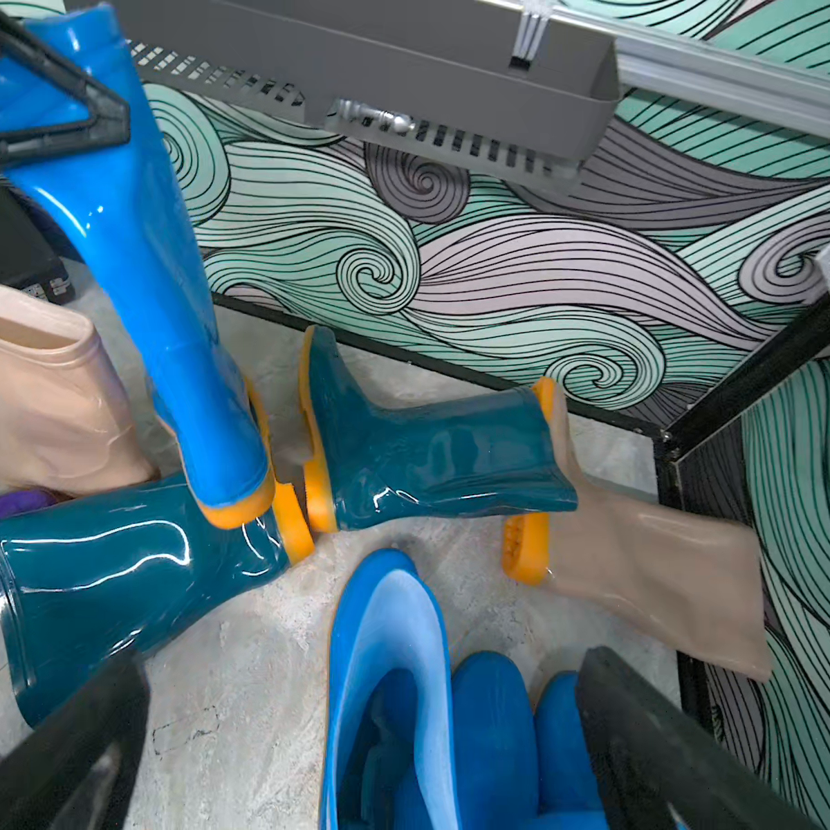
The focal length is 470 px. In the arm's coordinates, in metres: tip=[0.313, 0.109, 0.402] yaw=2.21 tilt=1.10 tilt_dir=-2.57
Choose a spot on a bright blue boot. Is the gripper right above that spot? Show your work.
Bright blue boot: at (108, 194)
Spot straight below the gripper: (291, 755)
Gap right in the image ≈ -0.101 m
Gap up in the image ≈ 0.160 m
Image right, in the arm's axes = (cos(yaw), sin(yaw)) = (cos(2.21), sin(2.21)) = (-0.597, 0.803)
Image up, in the arm's axes = (-sin(yaw), cos(yaw)) = (-0.803, -0.597)
Move = gap right × image right + gap up × image up = -0.101 × (-0.597, 0.803) + 0.160 × (-0.803, -0.597) = (-0.068, -0.177) m
Goal = tip + move = (0.313, 0.109) + (-0.068, -0.177) = (0.245, -0.068) m
Distance to move = √((-0.068)² + (-0.177)²) = 0.190 m
Lined up (within 0.02 m)? 0.190 ≥ 0.02, so no
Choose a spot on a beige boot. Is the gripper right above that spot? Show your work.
Beige boot: at (43, 430)
Spot straight below the gripper: (291, 755)
Gap right in the image ≈ -0.230 m
Gap up in the image ≈ 0.201 m
Image right, in the arm's axes = (cos(yaw), sin(yaw)) = (cos(2.21), sin(2.21)) = (-0.597, 0.803)
Image up, in the arm's axes = (-sin(yaw), cos(yaw)) = (-0.803, -0.597)
Move = gap right × image right + gap up × image up = -0.230 × (-0.597, 0.803) + 0.201 × (-0.803, -0.597) = (-0.024, -0.305) m
Goal = tip + move = (0.313, 0.109) + (-0.024, -0.305) = (0.289, -0.196) m
Distance to move = √((-0.024)² + (-0.305)²) = 0.306 m
Lined up (within 0.02 m)? 0.306 ≥ 0.02, so no
